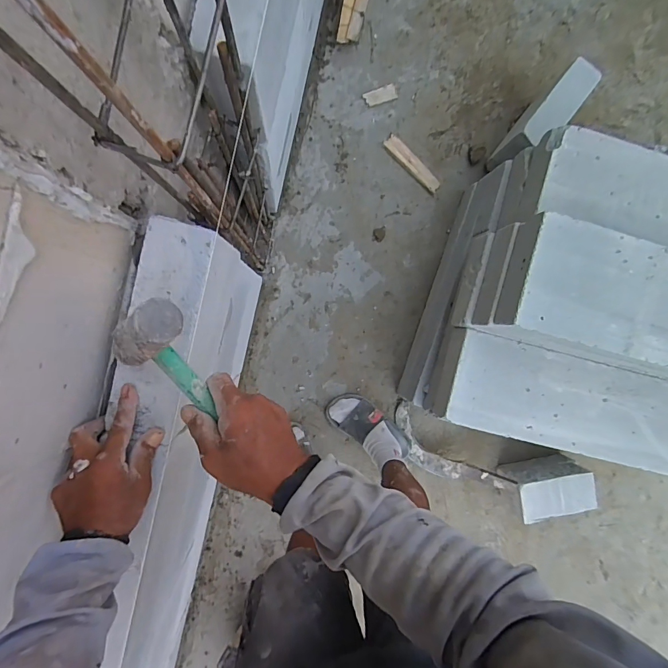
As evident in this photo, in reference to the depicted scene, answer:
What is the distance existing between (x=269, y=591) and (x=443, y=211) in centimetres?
100.2

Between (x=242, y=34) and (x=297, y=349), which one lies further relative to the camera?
(x=297, y=349)

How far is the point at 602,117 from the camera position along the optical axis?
1174mm

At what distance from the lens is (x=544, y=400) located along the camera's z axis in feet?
2.749

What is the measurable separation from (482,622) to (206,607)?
1105 millimetres

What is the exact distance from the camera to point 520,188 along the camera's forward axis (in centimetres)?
82.0

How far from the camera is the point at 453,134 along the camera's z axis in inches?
43.57

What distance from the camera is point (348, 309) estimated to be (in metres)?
1.095

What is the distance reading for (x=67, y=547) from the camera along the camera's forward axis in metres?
0.351

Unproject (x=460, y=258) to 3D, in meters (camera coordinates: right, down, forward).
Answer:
(0.313, -0.187, 0.965)

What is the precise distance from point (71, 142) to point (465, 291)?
2.400 ft

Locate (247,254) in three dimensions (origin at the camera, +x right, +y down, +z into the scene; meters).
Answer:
(-0.171, -0.157, 0.771)

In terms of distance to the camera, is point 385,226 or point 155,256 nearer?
point 155,256

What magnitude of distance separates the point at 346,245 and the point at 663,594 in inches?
56.88

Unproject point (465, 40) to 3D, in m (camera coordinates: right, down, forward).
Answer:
(0.371, -0.826, 1.103)

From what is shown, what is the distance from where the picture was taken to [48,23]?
0.527 feet

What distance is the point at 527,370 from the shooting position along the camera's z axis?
2.716 ft

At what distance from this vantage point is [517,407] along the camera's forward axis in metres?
0.833

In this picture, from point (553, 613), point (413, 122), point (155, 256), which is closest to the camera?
point (553, 613)

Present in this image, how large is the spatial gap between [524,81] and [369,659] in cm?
138.0

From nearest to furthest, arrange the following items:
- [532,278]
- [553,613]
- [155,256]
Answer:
1. [553,613]
2. [155,256]
3. [532,278]

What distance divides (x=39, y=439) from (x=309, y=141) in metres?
0.964

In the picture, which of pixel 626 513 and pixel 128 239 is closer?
pixel 128 239
